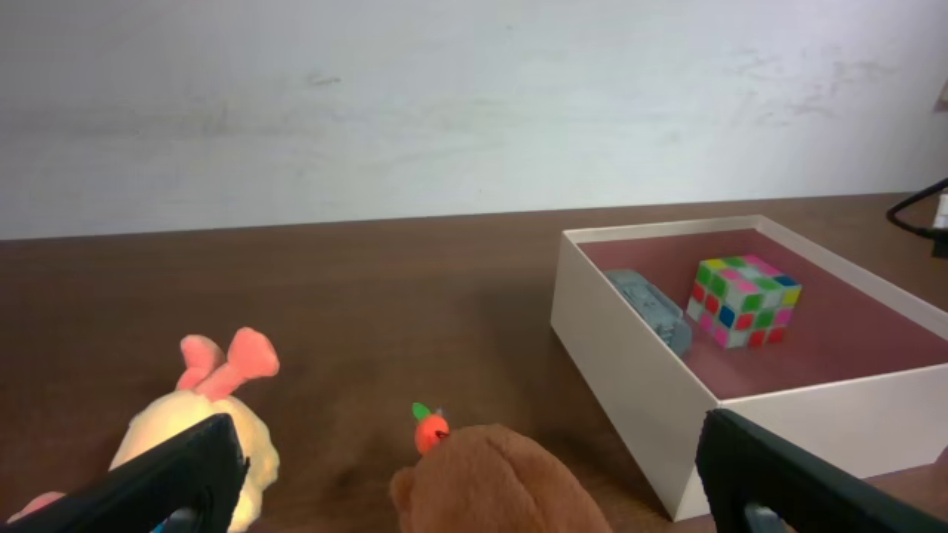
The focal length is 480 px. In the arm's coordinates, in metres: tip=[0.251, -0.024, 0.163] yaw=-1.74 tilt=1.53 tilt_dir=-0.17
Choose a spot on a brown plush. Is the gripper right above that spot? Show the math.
Brown plush: pixel (489, 486)
Where the gripper would land: below the picture
Offset right in the picture ≈ 0.009 m
Offset up in the picture ≈ 0.056 m
Picture right, in the arm's axes = (cos(yaw), sin(yaw)) = (cos(-1.74), sin(-1.74)) = (-0.168, -0.986)
Picture up, in the arm's axes = (-sin(yaw), cos(yaw)) = (0.986, -0.168)
Move = offset right * picture right + offset up * picture up = 0.009 * (-0.168, -0.986) + 0.056 * (0.986, -0.168) = (0.054, -0.018) m
New position = tip + move = (0.251, -0.024) + (0.054, -0.018) = (0.305, -0.042) m
Length of the move = sqrt(0.054^2 + (-0.018)^2) = 0.057 m
Lined up (within 0.02 m)? 0.057 >= 0.02, so no
